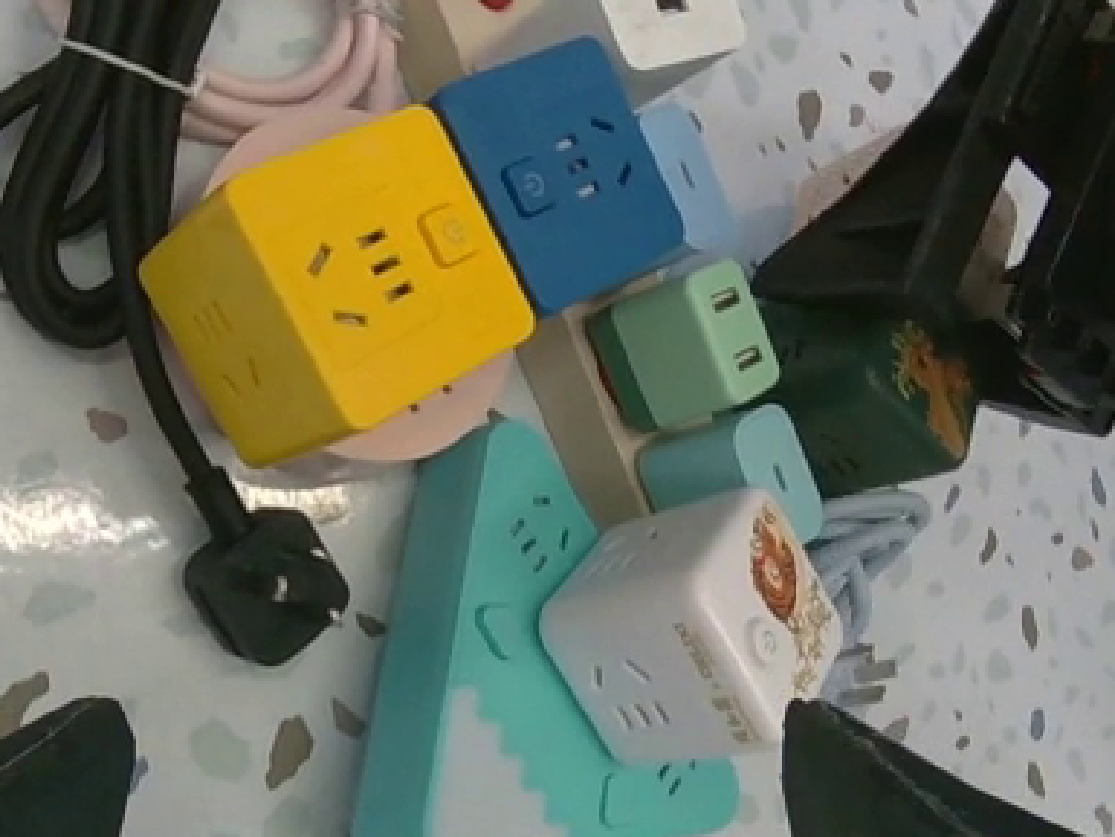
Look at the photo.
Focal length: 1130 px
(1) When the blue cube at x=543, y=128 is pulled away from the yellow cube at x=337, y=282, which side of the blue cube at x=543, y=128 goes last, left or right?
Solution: left
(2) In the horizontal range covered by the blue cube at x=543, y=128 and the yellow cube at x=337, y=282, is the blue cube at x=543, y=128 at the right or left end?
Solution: right
